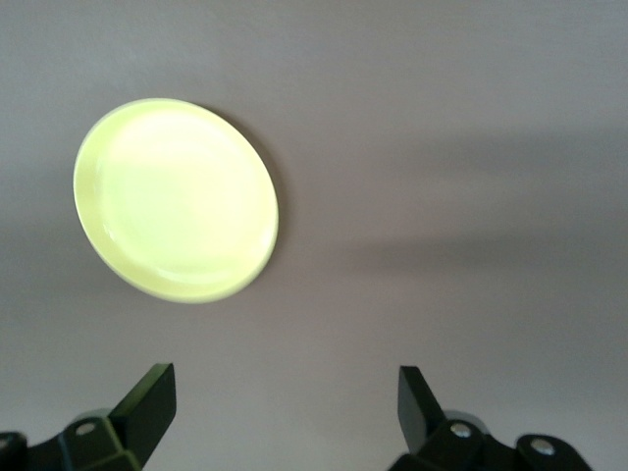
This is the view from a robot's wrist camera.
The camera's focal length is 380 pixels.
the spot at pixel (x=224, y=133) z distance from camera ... 32.4 centimetres
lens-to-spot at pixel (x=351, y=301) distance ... 37.7 centimetres
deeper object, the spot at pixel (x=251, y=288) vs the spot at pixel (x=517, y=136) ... the spot at pixel (x=251, y=288)
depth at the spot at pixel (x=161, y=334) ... 40.8 centimetres
